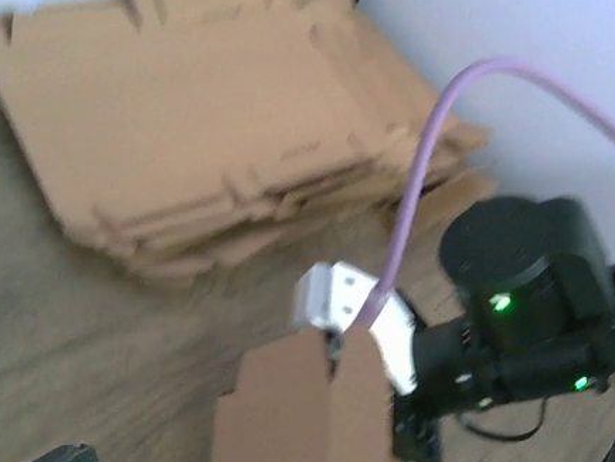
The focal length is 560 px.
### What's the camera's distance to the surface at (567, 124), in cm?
It's roughly 72.9 centimetres from the lens.

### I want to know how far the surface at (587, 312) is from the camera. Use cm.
25.2 centimetres or so.

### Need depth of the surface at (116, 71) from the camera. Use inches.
23.2 inches.

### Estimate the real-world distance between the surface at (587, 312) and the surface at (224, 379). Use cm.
I'd say 32.9 centimetres.

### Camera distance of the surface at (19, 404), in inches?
About 16.7 inches.

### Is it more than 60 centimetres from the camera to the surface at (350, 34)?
Yep

